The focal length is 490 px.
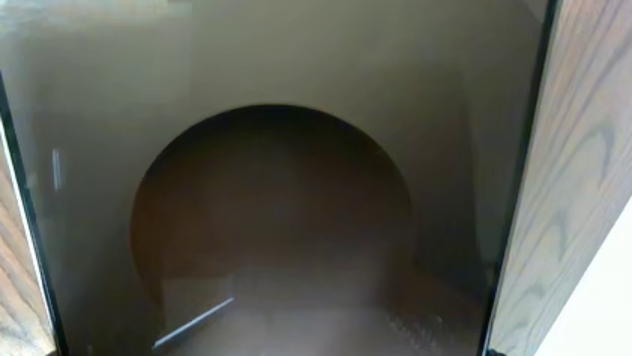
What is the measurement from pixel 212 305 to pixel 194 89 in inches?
1.40

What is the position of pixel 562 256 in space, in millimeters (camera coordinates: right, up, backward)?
(267, -85, -537)

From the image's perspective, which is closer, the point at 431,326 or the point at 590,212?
the point at 431,326

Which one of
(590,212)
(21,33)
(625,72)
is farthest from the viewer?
(590,212)

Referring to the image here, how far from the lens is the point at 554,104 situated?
34.1cm

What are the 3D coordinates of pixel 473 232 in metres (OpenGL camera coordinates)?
(0.025, -0.009, -0.079)

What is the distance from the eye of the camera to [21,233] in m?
0.225

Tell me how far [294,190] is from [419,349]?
0.037 metres

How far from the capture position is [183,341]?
8.1 centimetres

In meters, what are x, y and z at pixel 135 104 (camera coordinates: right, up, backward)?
(-0.026, 0.010, -0.069)

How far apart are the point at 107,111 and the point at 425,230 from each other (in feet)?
0.168

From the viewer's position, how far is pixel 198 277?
0.078 m

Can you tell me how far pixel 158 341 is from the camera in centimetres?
8.1

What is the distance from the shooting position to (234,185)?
0.241ft

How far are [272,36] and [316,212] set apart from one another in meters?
0.027

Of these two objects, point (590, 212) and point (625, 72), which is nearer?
point (625, 72)

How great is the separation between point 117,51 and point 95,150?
0.015m

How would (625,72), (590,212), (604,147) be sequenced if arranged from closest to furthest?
(625,72)
(604,147)
(590,212)

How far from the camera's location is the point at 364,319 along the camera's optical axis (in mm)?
83

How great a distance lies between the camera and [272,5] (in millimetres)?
66

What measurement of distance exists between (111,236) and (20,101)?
2.3 centimetres

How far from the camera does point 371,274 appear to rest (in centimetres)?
8.0
